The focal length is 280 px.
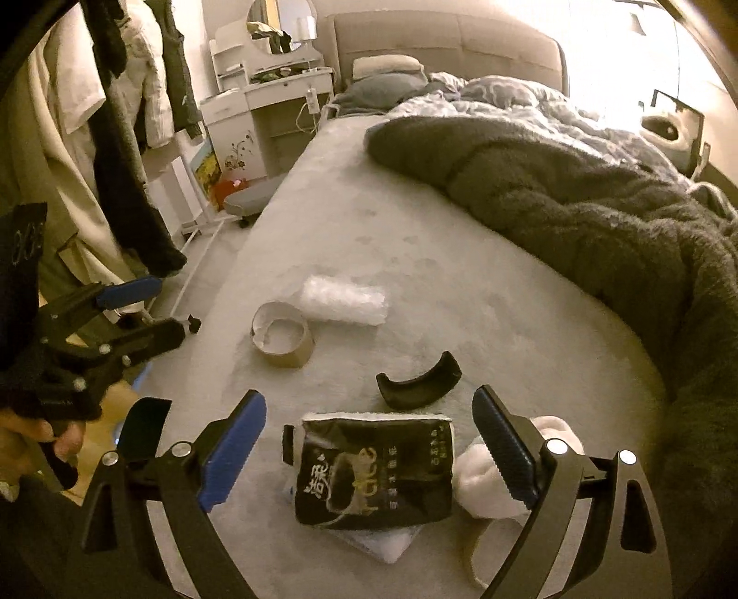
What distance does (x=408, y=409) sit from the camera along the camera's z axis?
0.169m

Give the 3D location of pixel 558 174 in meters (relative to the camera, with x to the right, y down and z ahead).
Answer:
(0.230, -0.164, 0.257)

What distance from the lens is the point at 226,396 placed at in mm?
187

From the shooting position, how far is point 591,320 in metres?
0.191

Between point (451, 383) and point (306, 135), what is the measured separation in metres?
1.742

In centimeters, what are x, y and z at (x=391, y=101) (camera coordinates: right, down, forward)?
(9.1, -80.5, 87.6)

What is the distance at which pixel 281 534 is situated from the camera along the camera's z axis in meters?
0.119

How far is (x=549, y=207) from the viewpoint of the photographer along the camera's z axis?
234 millimetres

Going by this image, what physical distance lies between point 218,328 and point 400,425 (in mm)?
199

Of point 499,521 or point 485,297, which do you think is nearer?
point 499,521

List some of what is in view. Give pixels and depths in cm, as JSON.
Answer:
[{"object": "white crumpled wad", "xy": [485, 484], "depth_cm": 9.6}, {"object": "dark fuzzy blanket", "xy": [577, 207], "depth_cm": 21.4}, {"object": "black packet", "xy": [374, 470], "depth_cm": 10.8}]

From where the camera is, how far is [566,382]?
0.533 ft

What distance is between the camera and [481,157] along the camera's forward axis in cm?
27.5

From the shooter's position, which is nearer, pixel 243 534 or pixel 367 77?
pixel 243 534

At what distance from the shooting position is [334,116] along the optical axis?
939 mm

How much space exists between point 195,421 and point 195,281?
1029mm

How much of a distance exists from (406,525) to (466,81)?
1.663 m

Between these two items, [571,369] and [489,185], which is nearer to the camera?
[571,369]
